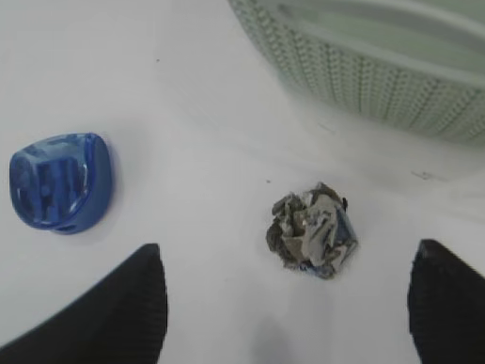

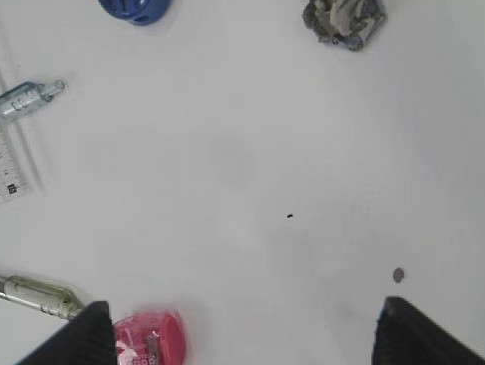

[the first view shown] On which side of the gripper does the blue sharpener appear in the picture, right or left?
left
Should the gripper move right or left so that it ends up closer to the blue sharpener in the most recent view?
left
